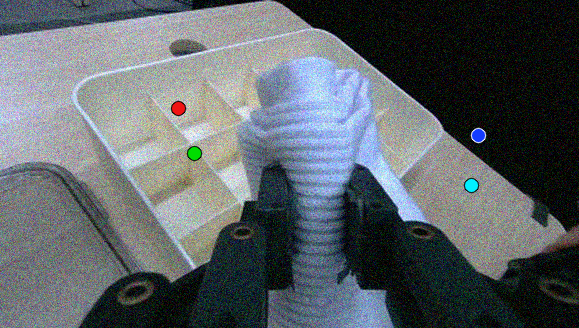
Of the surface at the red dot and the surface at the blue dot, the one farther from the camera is the surface at the blue dot.
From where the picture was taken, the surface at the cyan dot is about 40 centimetres away.
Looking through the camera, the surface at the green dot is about 24 centimetres away.
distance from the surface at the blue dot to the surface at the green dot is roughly 51 centimetres
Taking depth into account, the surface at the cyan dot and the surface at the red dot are 38 centimetres apart.
